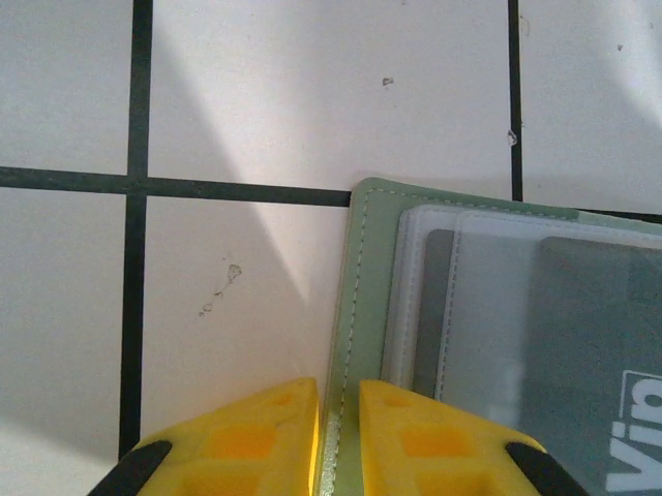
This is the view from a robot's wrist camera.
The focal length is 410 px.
The photo places the point at (168, 63) at a depth of eighty-eight millimetres.
Relative to the camera, the point at (219, 227) sits at a depth of ninety millimetres.
Checking the point at (409, 189) against the point at (39, 310), the one with less depth is the point at (39, 310).
Relative to the camera, the point at (657, 269) sits at a depth of one hundred thirty millimetres.
